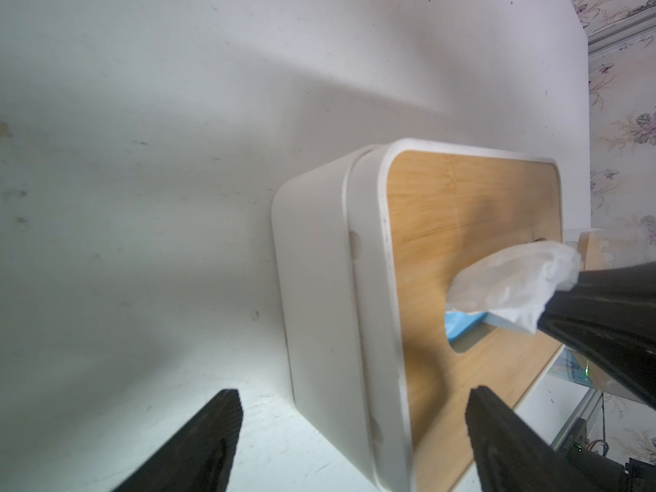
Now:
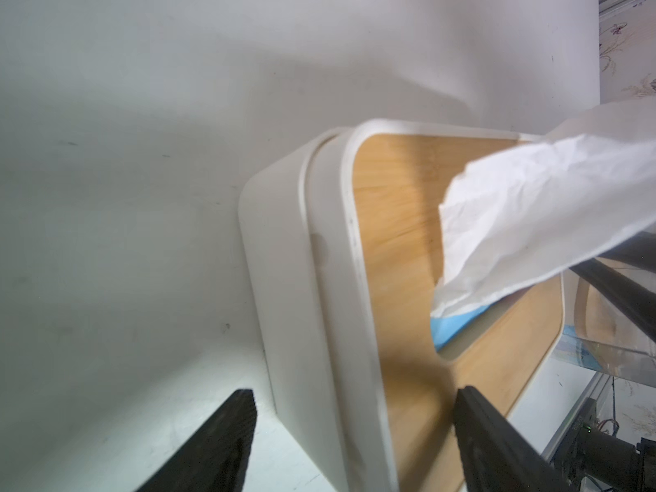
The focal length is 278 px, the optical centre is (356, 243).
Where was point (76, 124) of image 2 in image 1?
[148, 127]
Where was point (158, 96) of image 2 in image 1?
[214, 107]
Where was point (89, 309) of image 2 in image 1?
[144, 287]
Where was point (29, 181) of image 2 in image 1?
[107, 173]
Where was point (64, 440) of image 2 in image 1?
[115, 404]
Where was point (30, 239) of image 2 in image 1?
[104, 222]
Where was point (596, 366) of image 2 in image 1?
[586, 381]
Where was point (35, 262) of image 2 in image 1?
[105, 242]
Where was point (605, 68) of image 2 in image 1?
[594, 103]
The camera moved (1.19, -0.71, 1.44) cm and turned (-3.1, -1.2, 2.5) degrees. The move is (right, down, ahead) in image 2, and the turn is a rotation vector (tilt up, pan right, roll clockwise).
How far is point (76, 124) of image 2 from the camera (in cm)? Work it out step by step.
In image 1: (148, 127)
Lens distortion: small, but non-square pixels can throw off triangulation
Depth ≈ 8.8 cm
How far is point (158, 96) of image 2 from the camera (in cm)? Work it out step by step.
In image 1: (214, 107)
Lens distortion: small, but non-square pixels can throw off triangulation
Depth ≈ 10.1 cm
